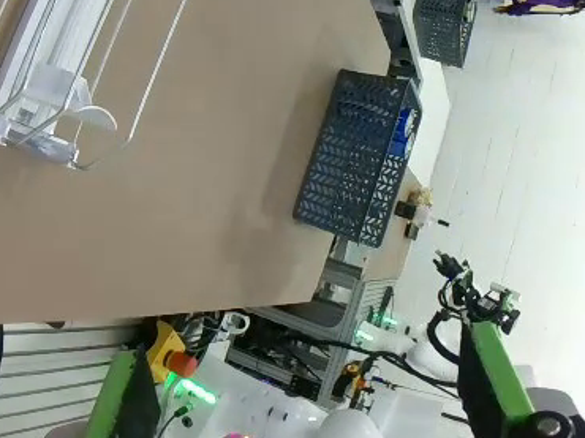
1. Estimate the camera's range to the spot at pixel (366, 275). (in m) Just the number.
2.668
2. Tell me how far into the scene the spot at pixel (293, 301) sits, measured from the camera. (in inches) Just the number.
43.7
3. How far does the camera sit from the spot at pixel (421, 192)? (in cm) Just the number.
304.1
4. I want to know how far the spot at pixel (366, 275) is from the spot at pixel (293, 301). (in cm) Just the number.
159.9
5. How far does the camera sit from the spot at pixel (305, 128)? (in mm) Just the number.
897
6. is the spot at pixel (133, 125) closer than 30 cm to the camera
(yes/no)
No
